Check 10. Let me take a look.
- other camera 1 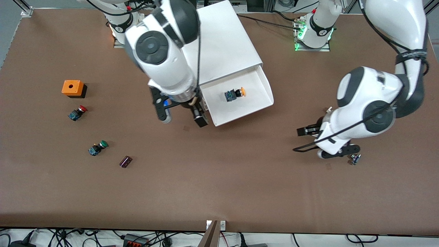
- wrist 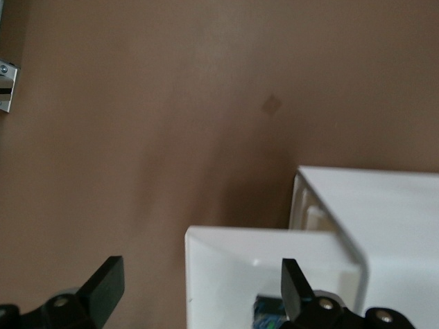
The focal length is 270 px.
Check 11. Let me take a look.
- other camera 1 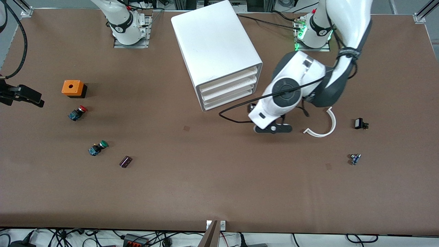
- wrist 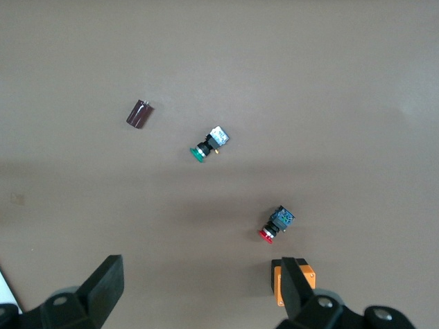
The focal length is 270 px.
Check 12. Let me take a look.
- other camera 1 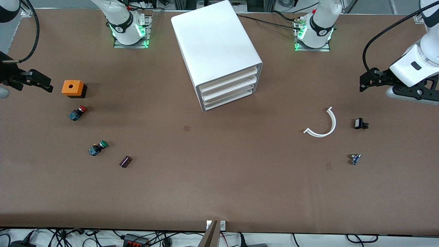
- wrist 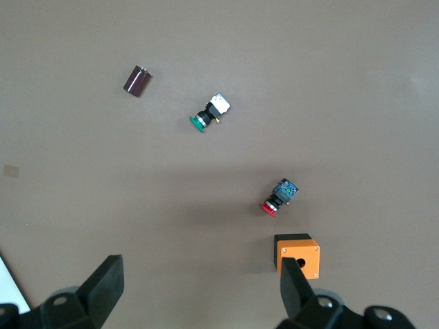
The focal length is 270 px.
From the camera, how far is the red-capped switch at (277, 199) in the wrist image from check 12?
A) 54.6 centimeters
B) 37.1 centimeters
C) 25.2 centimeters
A
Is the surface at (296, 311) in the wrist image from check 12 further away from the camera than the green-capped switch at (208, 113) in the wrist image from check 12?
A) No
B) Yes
A
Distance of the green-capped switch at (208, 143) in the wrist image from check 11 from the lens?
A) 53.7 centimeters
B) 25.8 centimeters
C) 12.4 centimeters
A
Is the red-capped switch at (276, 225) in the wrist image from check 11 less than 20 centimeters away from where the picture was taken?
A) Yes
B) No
B
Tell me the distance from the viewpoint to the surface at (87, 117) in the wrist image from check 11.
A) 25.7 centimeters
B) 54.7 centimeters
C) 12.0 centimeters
B
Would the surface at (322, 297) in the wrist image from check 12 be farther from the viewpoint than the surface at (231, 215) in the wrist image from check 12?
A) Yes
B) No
B
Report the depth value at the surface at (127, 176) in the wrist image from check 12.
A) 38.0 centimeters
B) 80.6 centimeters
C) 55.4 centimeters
C
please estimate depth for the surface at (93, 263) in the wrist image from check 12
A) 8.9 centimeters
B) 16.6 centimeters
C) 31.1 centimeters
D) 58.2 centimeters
D
